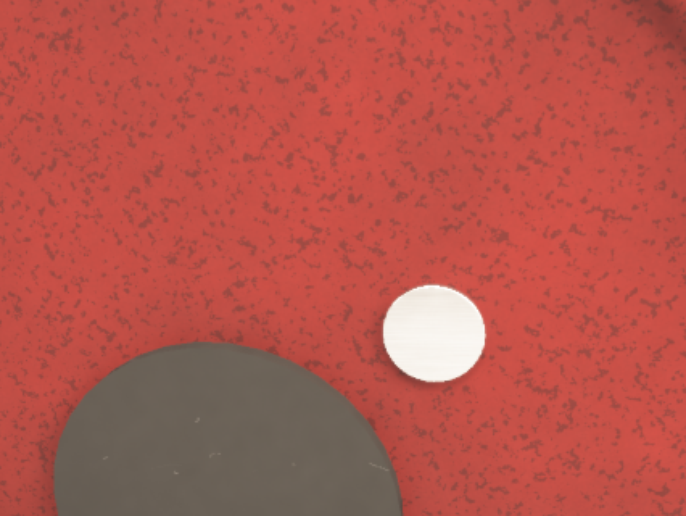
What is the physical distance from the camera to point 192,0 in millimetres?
172

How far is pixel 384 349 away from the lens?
0.185m

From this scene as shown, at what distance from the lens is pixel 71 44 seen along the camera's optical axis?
180 millimetres

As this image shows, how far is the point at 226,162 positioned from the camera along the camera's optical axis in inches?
7.10

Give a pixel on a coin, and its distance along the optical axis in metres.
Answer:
(433,332), 0.180 metres

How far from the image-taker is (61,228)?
0.192m

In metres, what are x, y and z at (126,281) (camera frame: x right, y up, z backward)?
(-0.050, -0.006, -0.193)

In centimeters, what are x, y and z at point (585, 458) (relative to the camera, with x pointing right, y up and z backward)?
(5.6, -4.6, -18.3)

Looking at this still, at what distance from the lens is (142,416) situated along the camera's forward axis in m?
0.198

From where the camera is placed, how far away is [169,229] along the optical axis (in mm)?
187

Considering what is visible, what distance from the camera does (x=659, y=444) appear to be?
0.587ft

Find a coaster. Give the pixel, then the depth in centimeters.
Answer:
[247, 489], 19.8 centimeters
